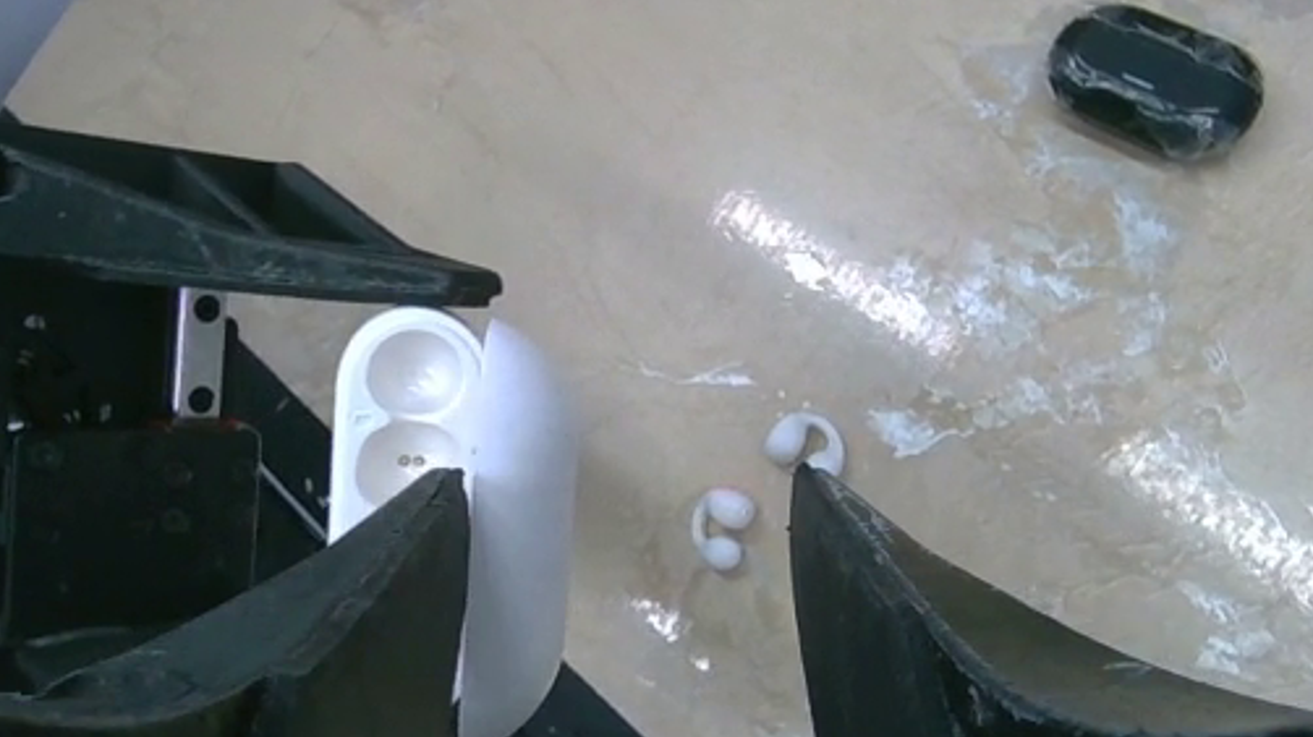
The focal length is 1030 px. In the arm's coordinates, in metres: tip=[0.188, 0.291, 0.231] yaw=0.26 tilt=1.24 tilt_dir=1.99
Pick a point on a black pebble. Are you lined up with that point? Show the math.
Black pebble: at (1167, 87)
Going straight down, the gripper lands at: (900, 614)
Gap right in the picture ≈ 0.101 m
Gap up in the picture ≈ 0.154 m
Picture right, in the arm's axes = (cos(yaw), sin(yaw)) = (cos(0.26), sin(0.26)) = (0.966, 0.257)
Picture up, in the arm's axes = (-sin(yaw), cos(yaw)) = (-0.257, 0.966)
Move = gap right × picture right + gap up × picture up = 0.101 × (0.966, 0.257) + 0.154 × (-0.257, 0.966) = (0.058, 0.175) m
New position = tip + move = (0.188, 0.291) + (0.058, 0.175) = (0.246, 0.466) m
Distance to move = √(0.058² + 0.175²) = 0.184 m
Lined up (within 0.02 m)? 0.184 ≥ 0.02, so no
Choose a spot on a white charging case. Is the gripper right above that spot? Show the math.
White charging case: at (427, 395)
Going straight down, the gripper lands at: (900, 614)
Gap right in the picture ≈ -0.032 m
Gap up in the picture ≈ 0.017 m
Picture right, in the arm's axes = (cos(yaw), sin(yaw)) = (cos(0.26), sin(0.26)) = (0.966, 0.257)
Picture up, in the arm's axes = (-sin(yaw), cos(yaw)) = (-0.257, 0.966)
Move = gap right × picture right + gap up × picture up = -0.032 × (0.966, 0.257) + 0.017 × (-0.257, 0.966) = (-0.035, 0.008) m
New position = tip + move = (0.188, 0.291) + (-0.035, 0.008) = (0.153, 0.299) m
Distance to move = √((-0.035)² + 0.008²) = 0.036 m
Lined up (within 0.02 m)? 0.036 ≥ 0.02, so no
